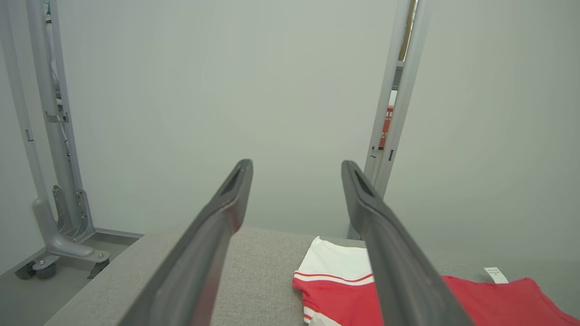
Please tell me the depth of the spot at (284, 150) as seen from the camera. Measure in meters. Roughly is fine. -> Roughly 0.71 meters
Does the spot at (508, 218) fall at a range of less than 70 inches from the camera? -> Yes
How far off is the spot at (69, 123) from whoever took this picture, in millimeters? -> Roughly 710 millimeters
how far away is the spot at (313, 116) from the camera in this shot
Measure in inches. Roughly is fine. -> Roughly 27 inches
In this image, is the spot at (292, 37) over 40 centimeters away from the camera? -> Yes
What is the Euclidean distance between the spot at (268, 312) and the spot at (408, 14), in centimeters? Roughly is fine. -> Roughly 74 centimeters
